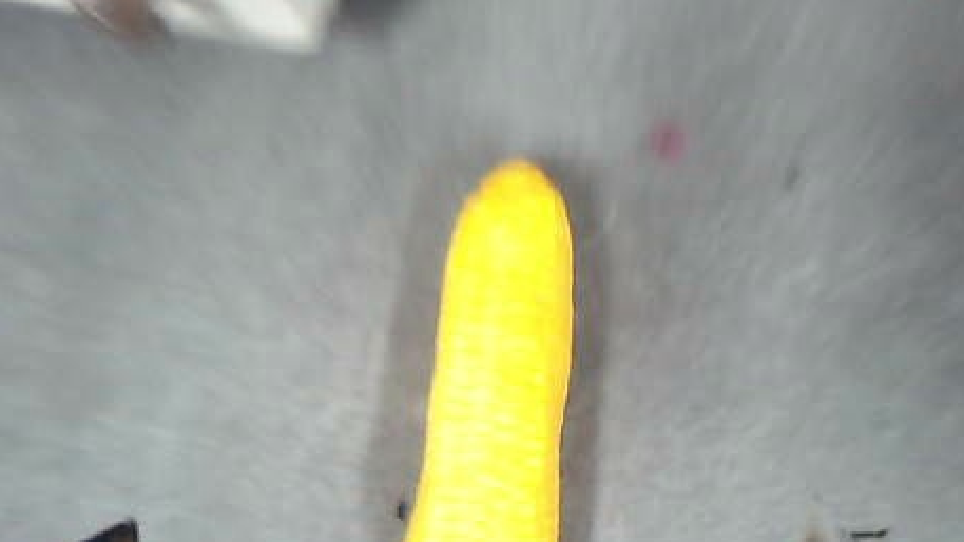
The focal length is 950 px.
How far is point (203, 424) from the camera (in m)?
0.290
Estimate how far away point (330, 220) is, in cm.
29.0
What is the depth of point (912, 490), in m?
0.271
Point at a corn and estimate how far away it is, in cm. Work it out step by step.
Pixel: (490, 416)
Edge pixels: (426, 405), (563, 427)
Size in pixels = √((563 − 426)² + (427 − 405)²) = 139 px
Physical size ≈ 3.8 cm
Distance = focal length × physical size / size in pixels = 950 × 3.8 / 139 = 26.0 cm
